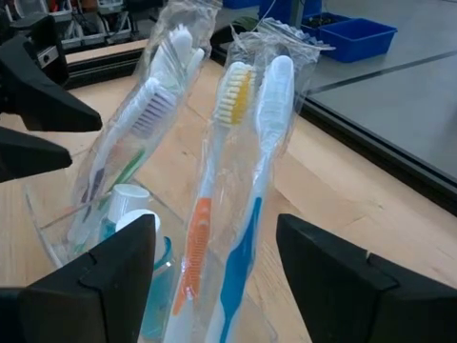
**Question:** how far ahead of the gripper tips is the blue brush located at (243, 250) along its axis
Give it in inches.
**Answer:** 0.7

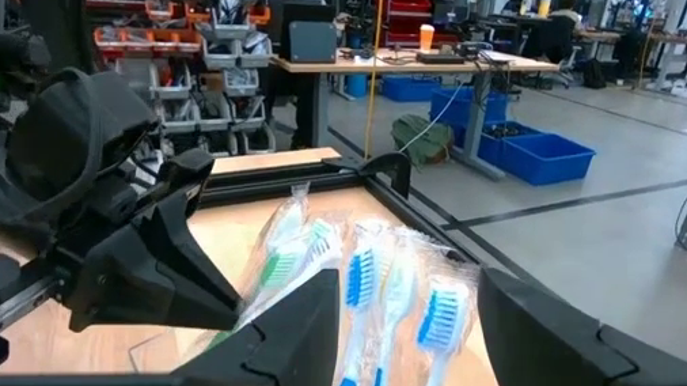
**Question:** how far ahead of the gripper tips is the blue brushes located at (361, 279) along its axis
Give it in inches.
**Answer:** 3.0

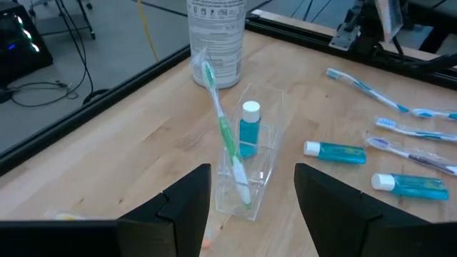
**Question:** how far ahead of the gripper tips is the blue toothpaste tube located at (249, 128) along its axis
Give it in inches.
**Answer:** 7.9

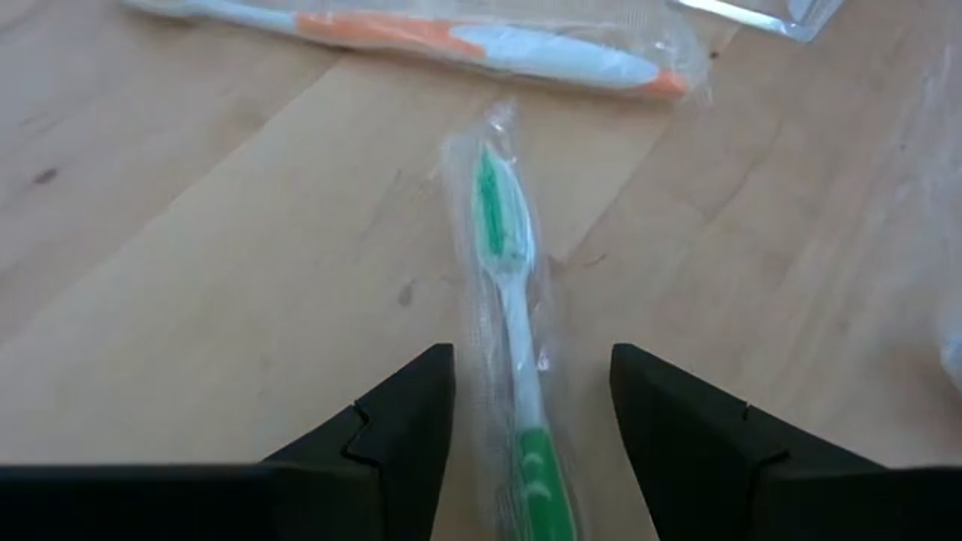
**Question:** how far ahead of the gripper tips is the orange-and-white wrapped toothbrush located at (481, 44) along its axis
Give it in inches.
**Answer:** 1.8

